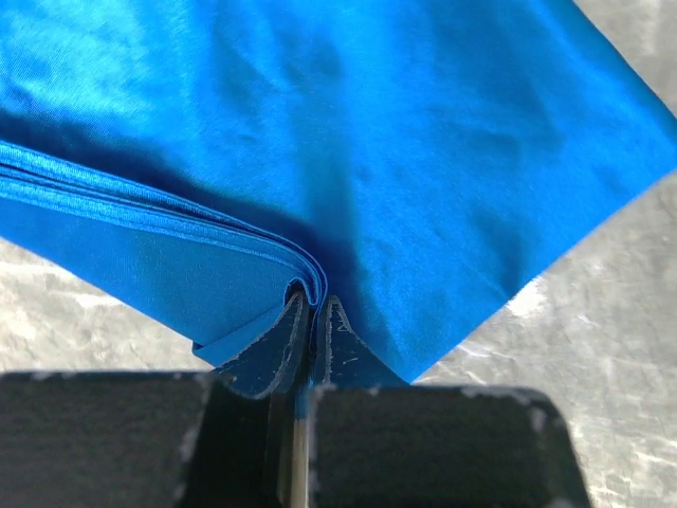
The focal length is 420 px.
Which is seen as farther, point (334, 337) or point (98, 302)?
point (98, 302)

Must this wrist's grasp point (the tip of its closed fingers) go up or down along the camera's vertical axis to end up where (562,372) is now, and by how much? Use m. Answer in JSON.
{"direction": "down", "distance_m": 0.029}

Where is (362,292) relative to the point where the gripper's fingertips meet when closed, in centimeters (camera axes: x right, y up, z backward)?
(1.6, 0.4, -1.0)

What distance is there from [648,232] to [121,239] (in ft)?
0.65

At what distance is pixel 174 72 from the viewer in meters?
0.15

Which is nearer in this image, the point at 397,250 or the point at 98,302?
the point at 397,250

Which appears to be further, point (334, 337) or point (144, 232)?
point (144, 232)

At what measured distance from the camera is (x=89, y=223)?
0.16 m

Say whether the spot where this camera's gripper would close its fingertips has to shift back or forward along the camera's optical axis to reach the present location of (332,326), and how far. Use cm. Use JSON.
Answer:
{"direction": "back", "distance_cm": 3.9}

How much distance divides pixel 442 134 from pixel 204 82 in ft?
0.29

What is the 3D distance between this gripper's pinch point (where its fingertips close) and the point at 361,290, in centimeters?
1.9

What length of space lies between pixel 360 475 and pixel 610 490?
0.21m

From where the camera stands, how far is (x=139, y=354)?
0.625 ft

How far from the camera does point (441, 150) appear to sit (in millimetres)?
146

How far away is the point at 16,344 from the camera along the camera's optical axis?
0.20 meters

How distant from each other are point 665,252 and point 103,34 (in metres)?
0.22

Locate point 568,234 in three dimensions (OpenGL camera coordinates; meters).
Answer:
(0.085, 0.008, -0.151)

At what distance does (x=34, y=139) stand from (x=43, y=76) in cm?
2.4

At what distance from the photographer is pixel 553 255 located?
0.503ft

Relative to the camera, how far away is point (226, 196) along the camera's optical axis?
0.518 ft

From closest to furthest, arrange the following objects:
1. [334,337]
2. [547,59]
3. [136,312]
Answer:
[334,337]
[547,59]
[136,312]

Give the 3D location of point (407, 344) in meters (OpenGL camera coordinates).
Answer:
(0.028, -0.035, -0.164)

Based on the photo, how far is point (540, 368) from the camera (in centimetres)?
16.8

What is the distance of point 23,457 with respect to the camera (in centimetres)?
3.0

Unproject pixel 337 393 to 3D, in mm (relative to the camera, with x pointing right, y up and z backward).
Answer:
(0, -11, -33)

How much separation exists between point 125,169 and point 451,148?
12.5 cm

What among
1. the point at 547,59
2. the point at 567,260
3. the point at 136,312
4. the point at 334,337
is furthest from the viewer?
the point at 136,312
